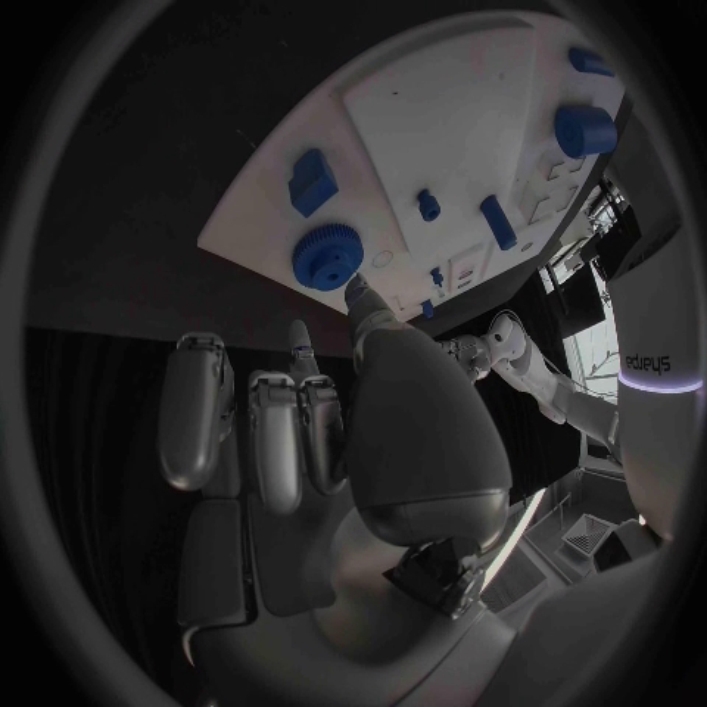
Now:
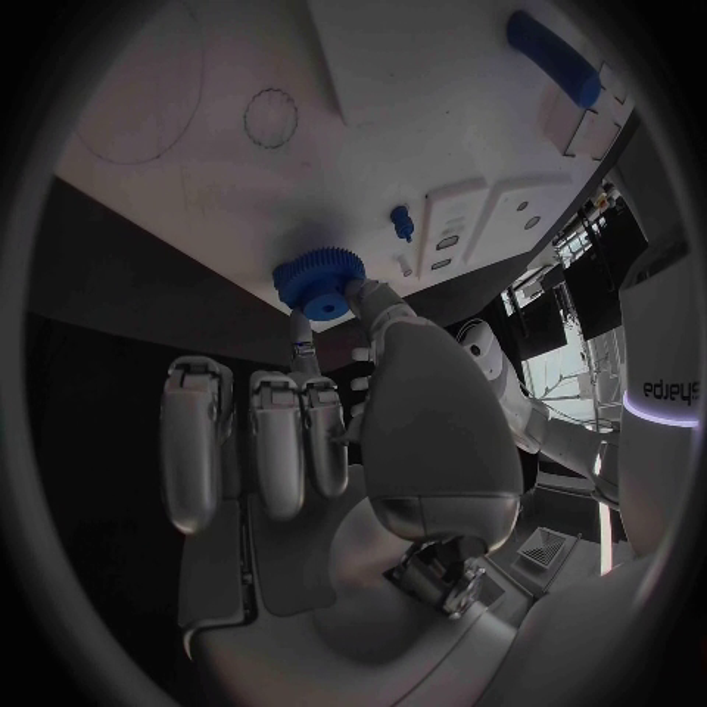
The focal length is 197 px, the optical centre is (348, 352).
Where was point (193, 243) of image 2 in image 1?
[333, 302]
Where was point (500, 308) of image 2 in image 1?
[539, 286]
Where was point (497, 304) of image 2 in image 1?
[535, 283]
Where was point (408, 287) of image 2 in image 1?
[443, 299]
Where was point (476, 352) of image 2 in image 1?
[498, 339]
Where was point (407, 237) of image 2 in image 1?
[439, 285]
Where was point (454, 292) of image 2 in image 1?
[481, 292]
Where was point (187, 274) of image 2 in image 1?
[321, 313]
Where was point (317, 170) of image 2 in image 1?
[396, 268]
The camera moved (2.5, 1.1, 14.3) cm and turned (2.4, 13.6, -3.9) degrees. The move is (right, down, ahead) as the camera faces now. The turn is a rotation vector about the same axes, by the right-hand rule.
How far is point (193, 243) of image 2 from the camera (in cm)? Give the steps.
In image 1: (333, 302)
Lens distortion: too large to triangulate
Depth ≈ 9.5 cm
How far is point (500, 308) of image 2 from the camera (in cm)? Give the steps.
In image 1: (539, 286)
Lens distortion: too large to triangulate
Depth ≈ 121.2 cm
